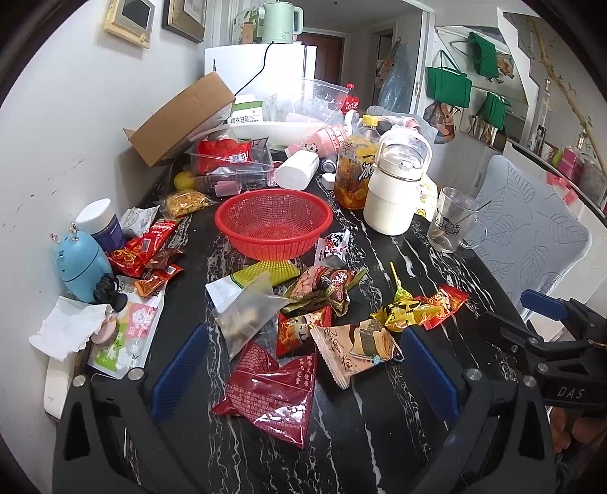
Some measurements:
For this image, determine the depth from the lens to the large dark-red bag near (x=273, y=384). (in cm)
18.1 cm, roughly.

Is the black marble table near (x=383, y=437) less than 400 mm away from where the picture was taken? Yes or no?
yes

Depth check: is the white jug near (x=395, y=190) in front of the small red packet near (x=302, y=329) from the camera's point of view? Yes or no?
no

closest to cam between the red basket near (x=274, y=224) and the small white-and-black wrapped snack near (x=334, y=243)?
Pretty sure it's the small white-and-black wrapped snack.

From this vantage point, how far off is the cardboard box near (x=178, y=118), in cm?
I'd estimate 36.0 cm.

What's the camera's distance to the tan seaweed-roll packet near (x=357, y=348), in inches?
Around 8.5 in.

